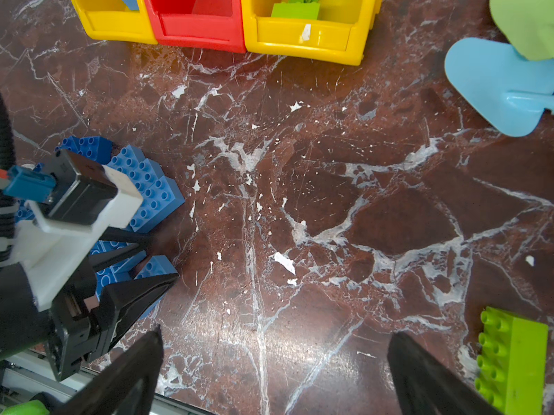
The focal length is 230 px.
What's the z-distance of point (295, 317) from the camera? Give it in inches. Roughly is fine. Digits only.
9

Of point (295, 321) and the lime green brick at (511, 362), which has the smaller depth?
lime green brick at (511, 362)

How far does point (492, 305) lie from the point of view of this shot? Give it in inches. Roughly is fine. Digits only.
8

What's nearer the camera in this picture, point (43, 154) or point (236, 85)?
point (236, 85)

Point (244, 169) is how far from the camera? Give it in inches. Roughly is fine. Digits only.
10

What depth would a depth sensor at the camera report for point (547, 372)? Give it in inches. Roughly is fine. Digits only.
7

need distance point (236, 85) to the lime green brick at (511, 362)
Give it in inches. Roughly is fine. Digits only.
13

